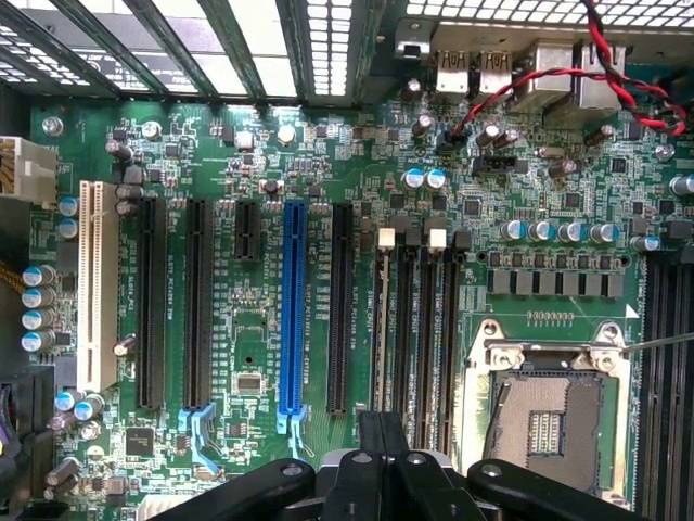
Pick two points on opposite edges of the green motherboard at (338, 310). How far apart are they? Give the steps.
True span ≈ 26.3 cm
Edge pixels: (56, 310), (643, 310)
Apparent span = 643 − 56 = 587 px
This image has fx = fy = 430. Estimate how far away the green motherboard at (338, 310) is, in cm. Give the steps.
Distance from the camera = focal length × true span ÷ apparent span = 430 × 26.3 ÷ 587 = 19.3 cm
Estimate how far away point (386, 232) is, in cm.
17.3
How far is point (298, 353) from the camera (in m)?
0.183
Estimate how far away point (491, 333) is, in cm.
19.3
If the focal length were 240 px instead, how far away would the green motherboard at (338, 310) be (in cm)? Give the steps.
Distance from the camera = focal length × true span ÷ apparent span = 240 × 26.3 ÷ 587 = 10.8 cm
